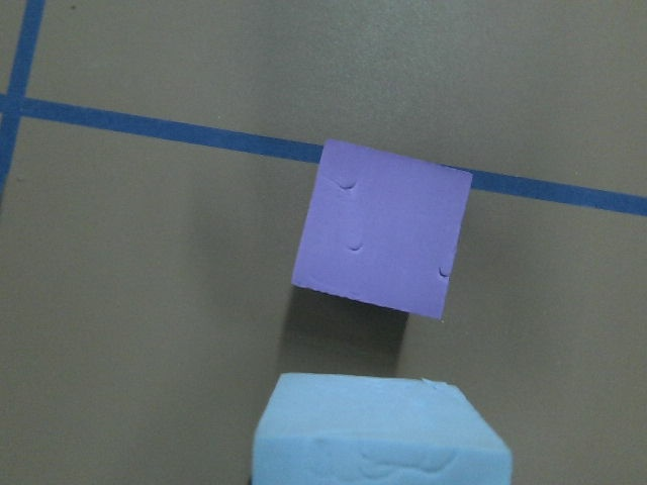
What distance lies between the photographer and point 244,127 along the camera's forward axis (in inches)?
8.42

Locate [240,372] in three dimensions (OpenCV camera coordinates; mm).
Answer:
(-38, 60, 214)

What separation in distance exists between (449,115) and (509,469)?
0.155 m

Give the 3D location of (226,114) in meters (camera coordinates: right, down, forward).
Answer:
(-0.044, -0.058, 0.214)

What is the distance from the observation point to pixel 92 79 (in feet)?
0.701

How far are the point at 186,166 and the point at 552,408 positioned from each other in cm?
20.2

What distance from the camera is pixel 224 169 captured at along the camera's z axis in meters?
0.214

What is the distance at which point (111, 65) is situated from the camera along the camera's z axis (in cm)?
21.4

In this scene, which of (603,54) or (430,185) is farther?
(603,54)

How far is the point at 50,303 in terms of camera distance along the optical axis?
8.39 inches

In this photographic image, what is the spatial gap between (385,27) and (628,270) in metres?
0.159

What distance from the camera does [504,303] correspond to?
0.215 metres

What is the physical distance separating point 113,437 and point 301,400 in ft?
0.432

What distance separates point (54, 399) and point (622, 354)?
0.263m

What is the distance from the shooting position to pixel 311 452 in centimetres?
10.9

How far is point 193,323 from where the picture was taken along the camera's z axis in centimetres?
21.4

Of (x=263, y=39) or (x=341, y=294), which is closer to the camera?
(x=341, y=294)

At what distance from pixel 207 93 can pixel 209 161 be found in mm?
31

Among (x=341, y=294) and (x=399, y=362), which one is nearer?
(x=341, y=294)

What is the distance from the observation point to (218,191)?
214 mm

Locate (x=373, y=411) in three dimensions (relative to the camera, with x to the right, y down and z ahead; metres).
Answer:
(0.013, 0.046, 0.125)
